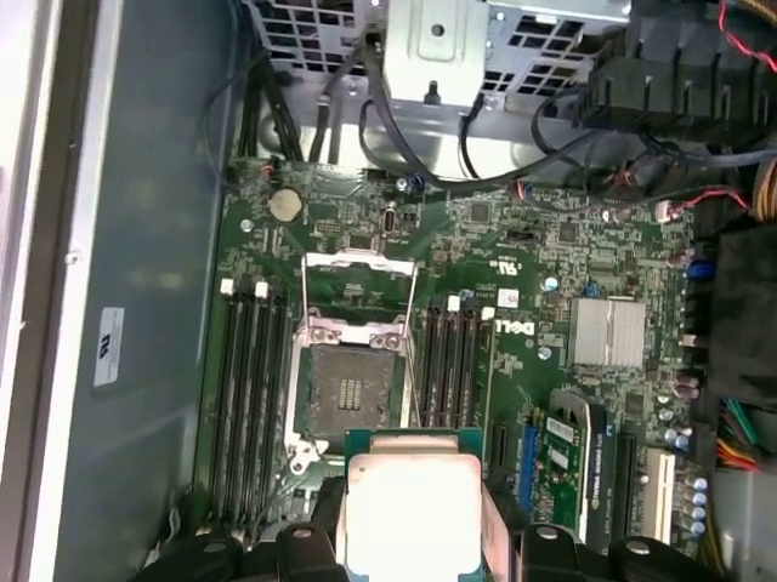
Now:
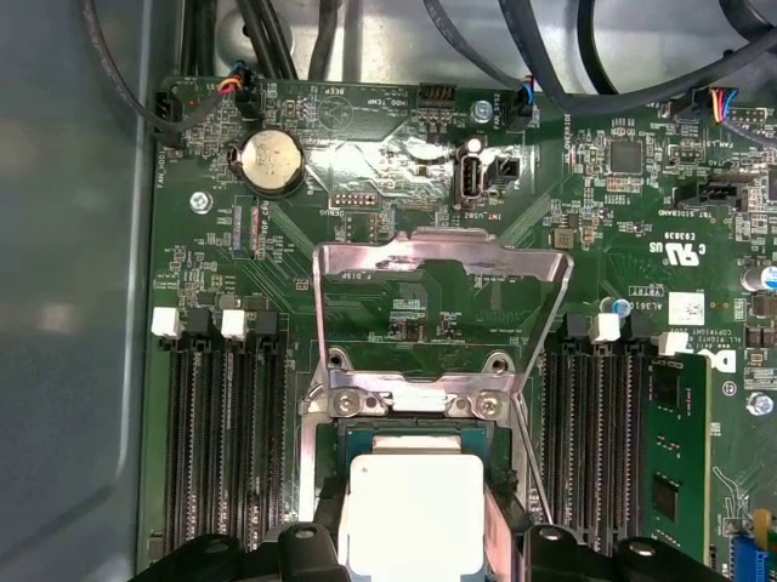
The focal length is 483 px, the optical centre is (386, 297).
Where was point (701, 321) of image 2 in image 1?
[515, 305]
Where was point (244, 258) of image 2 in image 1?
[268, 256]
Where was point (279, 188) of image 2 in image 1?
[289, 220]
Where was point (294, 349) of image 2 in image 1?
[291, 307]
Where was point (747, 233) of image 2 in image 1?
[545, 258]
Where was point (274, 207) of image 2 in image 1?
[286, 230]
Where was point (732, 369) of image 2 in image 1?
[532, 333]
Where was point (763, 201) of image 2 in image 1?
[555, 242]
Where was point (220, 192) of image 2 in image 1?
[257, 220]
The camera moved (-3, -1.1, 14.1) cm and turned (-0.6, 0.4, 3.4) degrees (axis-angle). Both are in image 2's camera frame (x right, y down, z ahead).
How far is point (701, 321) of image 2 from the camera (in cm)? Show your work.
In image 1: (515, 305)
Lens distortion: small
With the camera's turn undone = (515, 305) rotated by (0.6, -0.4, -3.4) degrees = (511, 292)
Parallax in x = 511 - 701 = -190 px
Pixels from centre = 511 - 386 = 125 px
Depth = (focal length * move right - pixels from centre * move ahead) / parallax = (483 * (-3) - 125 * 14.1) / (-190) = (-1449 - 1762.5) / (-190) = -3211.5 / (-190) = 16.9 cm
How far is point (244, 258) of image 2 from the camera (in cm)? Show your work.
In image 1: (268, 256)
Lens distortion: small
With the camera's turn undone = (268, 256) rotated by (0.6, -0.4, -3.4) degrees = (262, 258)
Parallax in x = 262 - 244 = 18 px
Pixels from centre = 262 - 386 = -124 px
Depth = (focal length * move right - pixels from centre * move ahead) / parallax = (483 * (-3) - (-124) * 14.1) / 18 = (-1449 - (-1748.4)) / 18 = 299.4 / 18 = 16.6 cm
